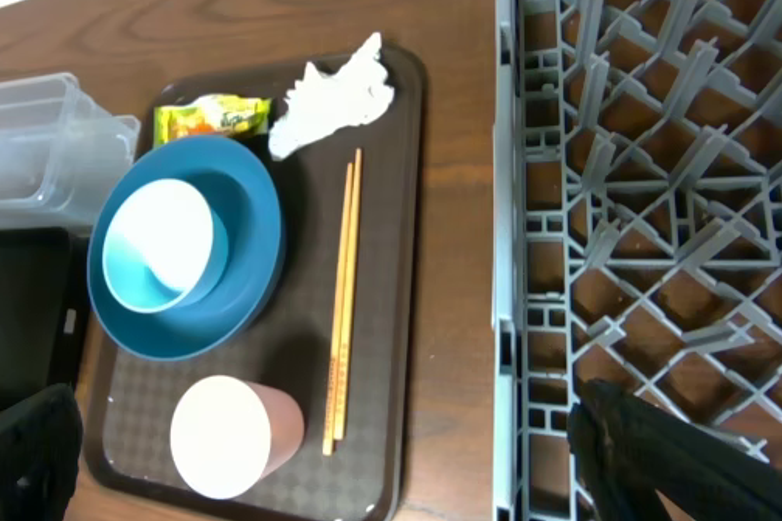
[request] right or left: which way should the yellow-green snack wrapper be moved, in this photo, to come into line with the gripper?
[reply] right
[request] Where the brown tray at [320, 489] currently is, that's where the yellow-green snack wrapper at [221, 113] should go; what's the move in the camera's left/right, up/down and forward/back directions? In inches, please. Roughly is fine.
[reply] right: 4 inches, down: 12 inches, back: 5 inches
